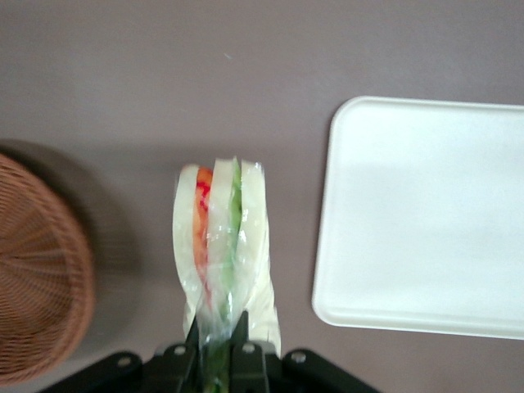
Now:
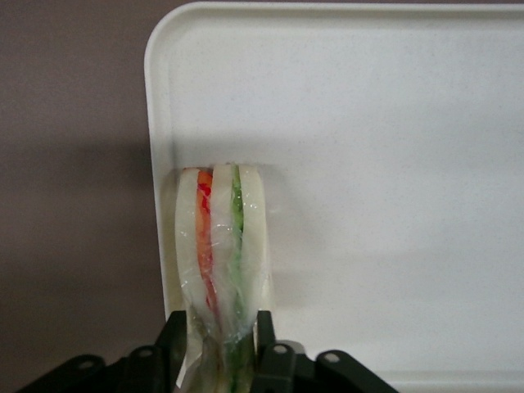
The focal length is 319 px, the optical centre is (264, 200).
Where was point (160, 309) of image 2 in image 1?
[310, 264]
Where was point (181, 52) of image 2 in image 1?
[351, 118]
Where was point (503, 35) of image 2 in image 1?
out of view
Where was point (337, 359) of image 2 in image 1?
on the gripper
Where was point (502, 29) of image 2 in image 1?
out of view
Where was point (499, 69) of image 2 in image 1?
out of view
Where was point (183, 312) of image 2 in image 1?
on the gripper
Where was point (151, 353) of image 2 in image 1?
on the gripper
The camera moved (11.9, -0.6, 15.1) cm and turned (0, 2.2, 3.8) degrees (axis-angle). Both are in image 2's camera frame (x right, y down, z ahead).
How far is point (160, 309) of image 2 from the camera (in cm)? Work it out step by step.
In image 1: (310, 264)
Lens distortion: small
Without the rotation = (310, 264) rotated by (0, -2.2, -3.8) degrees = (302, 261)
Parallax in x = 302 − 160 = 142 px
Pixels from centre = 302 − 264 = 38 px
Depth = (focal length × move right − pixels from centre × move ahead) / parallax = (319 × 11.9 − 38 × 15.1) / 142 = (3796.1 − 573.8) / 142 = 3222.3 / 142 = 22.7 cm
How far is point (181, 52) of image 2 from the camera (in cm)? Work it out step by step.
In image 1: (351, 118)
Lens distortion: small
Without the rotation = (351, 118) rotated by (0, -2.2, -3.8) degrees = (332, 114)
Parallax in x = 332 − 181 = 151 px
Pixels from centre = 332 − 264 = 68 px
Depth = (focal length × move right − pixels from centre × move ahead) / parallax = (319 × 11.9 − 68 × 15.1) / 151 = (3796.1 − 1026.8) / 151 = 2769.3 / 151 = 18.3 cm
